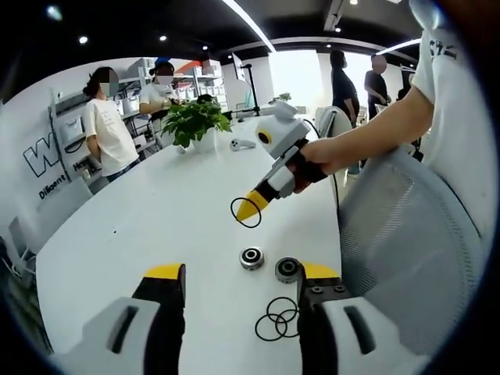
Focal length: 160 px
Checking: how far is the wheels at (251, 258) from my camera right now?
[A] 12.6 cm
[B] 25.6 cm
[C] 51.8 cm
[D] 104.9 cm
[B] 25.6 cm
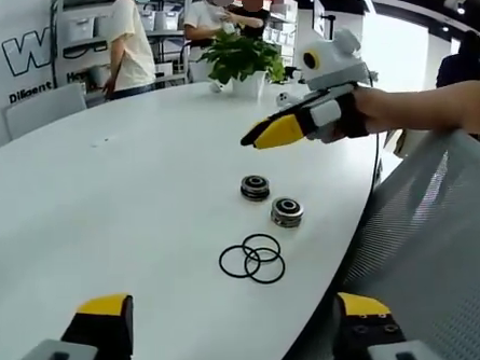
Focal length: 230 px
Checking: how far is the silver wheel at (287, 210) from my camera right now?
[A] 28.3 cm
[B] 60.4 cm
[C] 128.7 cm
[A] 28.3 cm
